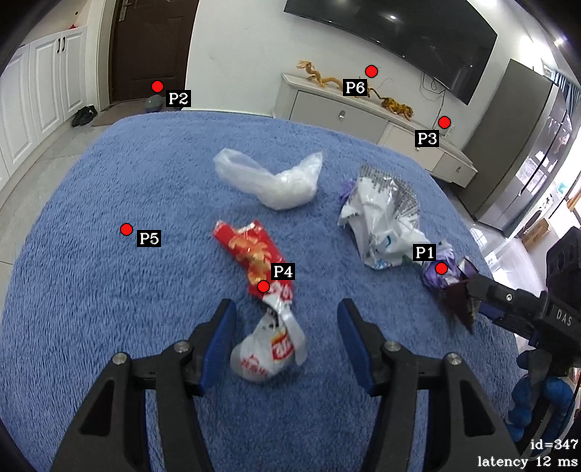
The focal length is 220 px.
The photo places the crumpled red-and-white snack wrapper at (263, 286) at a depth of 5 inches.
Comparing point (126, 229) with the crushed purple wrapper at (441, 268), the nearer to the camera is point (126, 229).
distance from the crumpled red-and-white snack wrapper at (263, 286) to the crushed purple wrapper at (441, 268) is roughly 6 inches
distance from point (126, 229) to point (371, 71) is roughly 62 inches
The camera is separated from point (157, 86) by 52 inches.
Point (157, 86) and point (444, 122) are 98 inches apart.
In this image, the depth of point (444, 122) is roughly 52 inches.
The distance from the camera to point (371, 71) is 41 inches.
